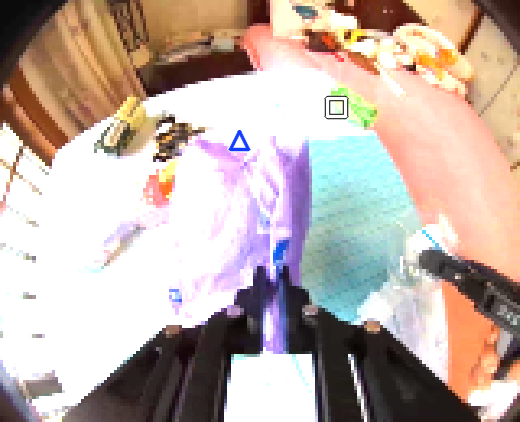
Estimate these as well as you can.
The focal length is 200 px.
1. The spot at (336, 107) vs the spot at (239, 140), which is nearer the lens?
The spot at (239, 140).
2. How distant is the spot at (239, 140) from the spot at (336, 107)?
21.5 centimeters.
